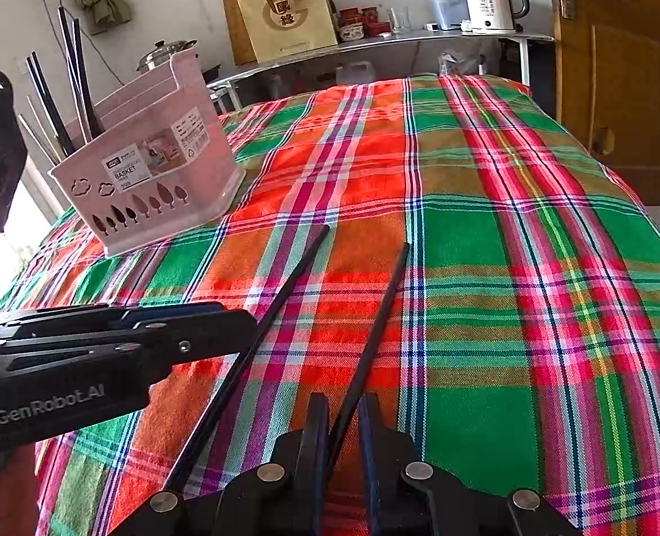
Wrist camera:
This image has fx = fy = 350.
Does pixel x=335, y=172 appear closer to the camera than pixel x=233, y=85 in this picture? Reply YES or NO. YES
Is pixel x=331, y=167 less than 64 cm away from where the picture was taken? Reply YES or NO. YES
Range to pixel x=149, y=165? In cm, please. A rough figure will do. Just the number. 23
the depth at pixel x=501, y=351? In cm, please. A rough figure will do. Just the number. 12
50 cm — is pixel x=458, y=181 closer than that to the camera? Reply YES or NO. YES
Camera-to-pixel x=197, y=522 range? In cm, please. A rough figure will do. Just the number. 6
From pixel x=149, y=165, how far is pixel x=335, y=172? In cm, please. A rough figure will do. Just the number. 15
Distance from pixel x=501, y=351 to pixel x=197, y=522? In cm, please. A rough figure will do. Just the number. 12
